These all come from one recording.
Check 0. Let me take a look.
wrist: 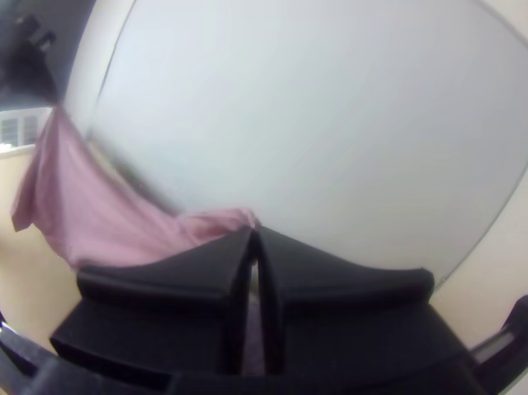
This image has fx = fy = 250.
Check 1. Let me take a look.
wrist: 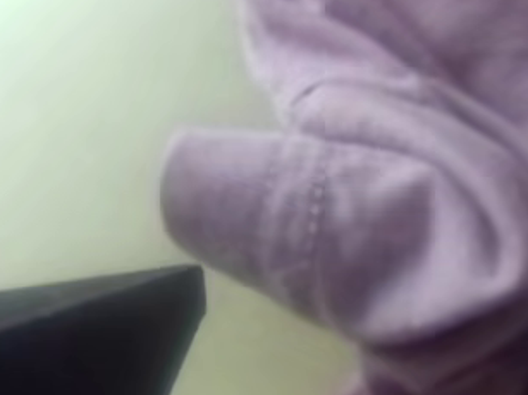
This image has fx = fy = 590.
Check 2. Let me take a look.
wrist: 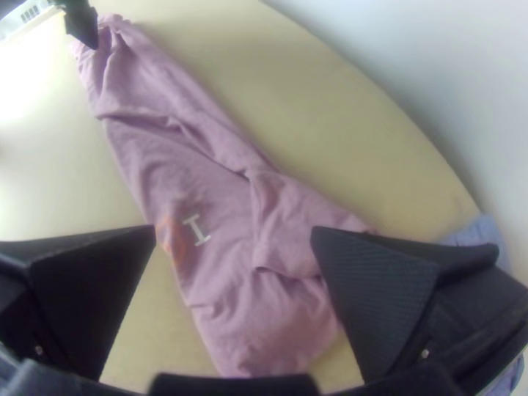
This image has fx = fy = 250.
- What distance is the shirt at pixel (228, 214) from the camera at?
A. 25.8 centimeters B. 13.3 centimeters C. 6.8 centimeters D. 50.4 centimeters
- A
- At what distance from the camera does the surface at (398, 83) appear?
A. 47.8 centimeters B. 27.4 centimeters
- A
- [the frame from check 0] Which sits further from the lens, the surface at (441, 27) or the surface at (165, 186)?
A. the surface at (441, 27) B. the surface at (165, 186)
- B
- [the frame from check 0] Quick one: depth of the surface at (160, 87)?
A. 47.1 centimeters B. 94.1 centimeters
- B
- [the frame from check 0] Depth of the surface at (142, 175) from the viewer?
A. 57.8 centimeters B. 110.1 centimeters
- B
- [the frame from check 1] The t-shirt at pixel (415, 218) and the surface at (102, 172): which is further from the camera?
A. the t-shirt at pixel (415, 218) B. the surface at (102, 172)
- B
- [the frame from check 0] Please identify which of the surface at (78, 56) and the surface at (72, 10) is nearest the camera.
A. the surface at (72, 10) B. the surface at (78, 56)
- A
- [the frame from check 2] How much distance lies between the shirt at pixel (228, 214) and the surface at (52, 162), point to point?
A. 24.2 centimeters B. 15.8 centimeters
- A
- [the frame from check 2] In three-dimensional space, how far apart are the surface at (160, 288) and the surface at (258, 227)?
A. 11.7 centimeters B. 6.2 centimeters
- A
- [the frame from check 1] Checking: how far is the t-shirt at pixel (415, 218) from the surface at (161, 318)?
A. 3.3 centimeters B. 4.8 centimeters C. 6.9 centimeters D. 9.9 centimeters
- B
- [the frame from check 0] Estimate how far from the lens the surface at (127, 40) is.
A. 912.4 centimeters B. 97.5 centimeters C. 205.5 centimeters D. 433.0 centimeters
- B
